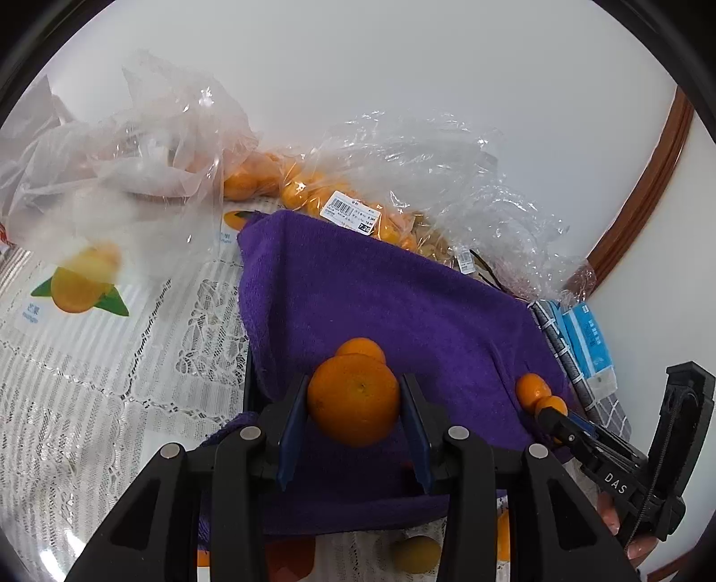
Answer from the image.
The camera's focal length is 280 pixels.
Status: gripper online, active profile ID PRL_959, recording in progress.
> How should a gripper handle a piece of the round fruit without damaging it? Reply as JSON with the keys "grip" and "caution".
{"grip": "close the jaws gently on opposite sides of the fruit", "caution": "avoid squeezing hard, as the skin can bruise or split"}
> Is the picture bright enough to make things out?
Yes, it's well lit
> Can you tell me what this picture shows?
A black gripper is at an orange fruit over a purple cloth, with more orange fruit and clear plastic bags behind it on a patterned table covering.
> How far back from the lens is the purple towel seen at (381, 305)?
23.4 centimetres
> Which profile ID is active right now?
PRL_959
